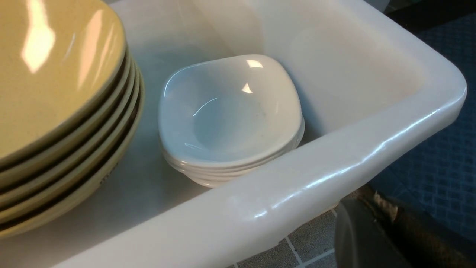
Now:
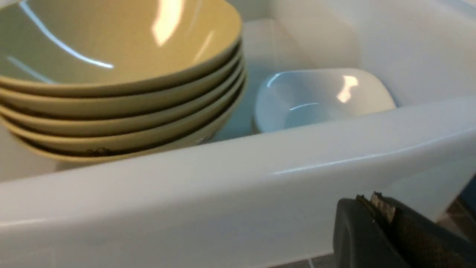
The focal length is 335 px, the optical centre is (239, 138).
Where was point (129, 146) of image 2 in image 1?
[19, 214]
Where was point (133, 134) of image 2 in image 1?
[17, 205]
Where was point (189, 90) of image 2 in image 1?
[69, 142]
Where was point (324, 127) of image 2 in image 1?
[209, 193]
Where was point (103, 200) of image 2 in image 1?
out of view
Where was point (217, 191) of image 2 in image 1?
out of view
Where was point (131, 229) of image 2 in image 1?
out of view
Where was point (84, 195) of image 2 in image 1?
out of view
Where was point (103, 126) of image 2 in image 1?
out of view
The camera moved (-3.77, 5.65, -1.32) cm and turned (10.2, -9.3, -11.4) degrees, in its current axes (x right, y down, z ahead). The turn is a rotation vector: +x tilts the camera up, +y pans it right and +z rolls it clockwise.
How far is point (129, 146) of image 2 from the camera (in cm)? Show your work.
Same point in image 1: (19, 214)
Lens distortion: small
Corrected for the turn = (19, 214) rotated by (-10.2, 9.3, 11.4) degrees = (67, 231)
Parallax in y = 231 - 146 = 85 px
Pixels from centre = 231 - 138 = 93 px
Depth = (focal length · move down - pixels from centre · move ahead) / parallax = (335 · 5.65 - 93 · (-1.32)) / 85 = (1892.75 - (-122.76)) / 85 = 2015.51 / 85 = 23.7 cm
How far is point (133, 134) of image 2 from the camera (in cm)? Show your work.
Same point in image 1: (17, 205)
Lens distortion: small
Corrected for the turn = (17, 205) rotated by (-10.2, 9.3, 11.4) degrees = (68, 222)
Parallax in y = 222 - 134 = 88 px
Pixels from centre = 222 - 138 = 84 px
Depth = (focal length · move down - pixels from centre · move ahead) / parallax = (335 · 5.65 - 84 · (-1.32)) / 88 = (1892.75 - (-110.88)) / 88 = 2003.63 / 88 = 22.8 cm
